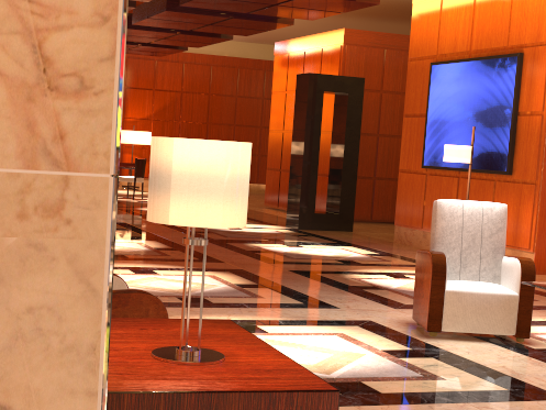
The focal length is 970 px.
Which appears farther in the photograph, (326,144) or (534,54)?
(326,144)

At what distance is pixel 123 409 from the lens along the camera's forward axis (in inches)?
108

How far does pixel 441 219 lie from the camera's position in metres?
7.37

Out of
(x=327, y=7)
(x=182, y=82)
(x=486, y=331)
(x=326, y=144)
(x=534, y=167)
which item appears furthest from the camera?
(x=182, y=82)

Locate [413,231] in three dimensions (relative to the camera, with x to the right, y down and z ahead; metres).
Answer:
(2.00, 0.38, 14.10)

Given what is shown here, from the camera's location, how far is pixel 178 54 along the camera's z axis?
2667 centimetres

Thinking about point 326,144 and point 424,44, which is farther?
point 326,144

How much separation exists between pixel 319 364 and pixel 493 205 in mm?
2329

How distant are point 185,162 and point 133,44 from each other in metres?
18.3

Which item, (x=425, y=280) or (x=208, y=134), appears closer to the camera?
(x=425, y=280)

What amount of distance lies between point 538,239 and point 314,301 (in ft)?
14.2

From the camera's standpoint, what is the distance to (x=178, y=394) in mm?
2804

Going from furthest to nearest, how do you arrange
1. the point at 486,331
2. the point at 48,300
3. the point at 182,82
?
the point at 182,82
the point at 486,331
the point at 48,300

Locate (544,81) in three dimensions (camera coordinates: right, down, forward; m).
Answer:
(3.11, -1.41, 11.51)

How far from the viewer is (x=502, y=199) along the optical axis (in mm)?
12120

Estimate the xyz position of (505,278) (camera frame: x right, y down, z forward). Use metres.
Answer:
(1.70, 0.54, 7.26)

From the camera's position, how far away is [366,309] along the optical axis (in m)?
8.03

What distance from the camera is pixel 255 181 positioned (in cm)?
2778

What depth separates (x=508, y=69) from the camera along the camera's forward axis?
39.6 feet

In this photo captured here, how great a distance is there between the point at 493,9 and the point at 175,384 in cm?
1050

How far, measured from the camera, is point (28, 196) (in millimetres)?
1529

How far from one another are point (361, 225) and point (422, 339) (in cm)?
1074

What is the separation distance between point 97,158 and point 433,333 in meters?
5.67
